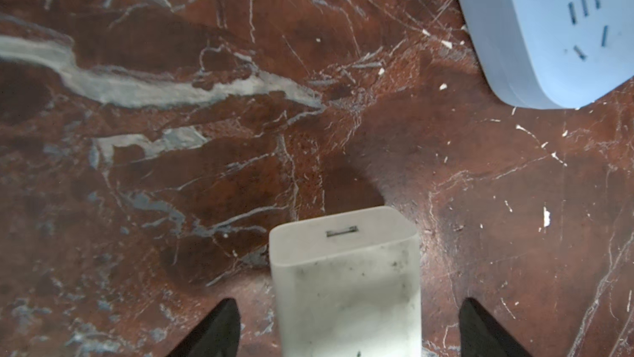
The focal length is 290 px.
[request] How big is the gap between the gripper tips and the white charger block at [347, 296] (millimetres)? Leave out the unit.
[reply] 5
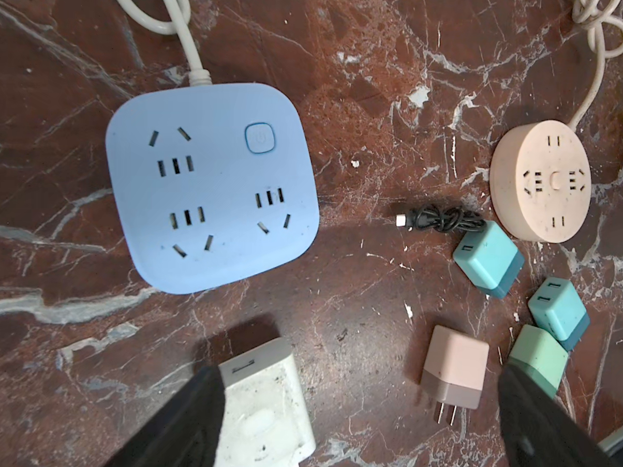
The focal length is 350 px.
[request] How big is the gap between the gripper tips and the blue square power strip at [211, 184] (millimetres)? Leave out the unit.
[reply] 126
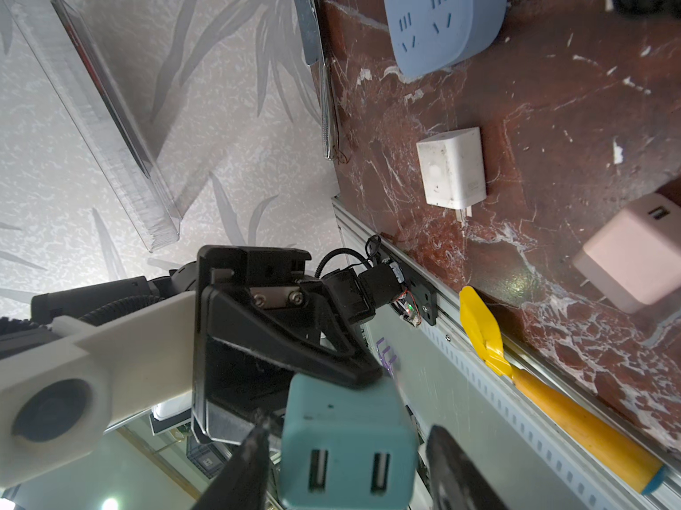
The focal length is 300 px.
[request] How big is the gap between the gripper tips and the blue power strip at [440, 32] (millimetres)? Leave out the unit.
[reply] 238
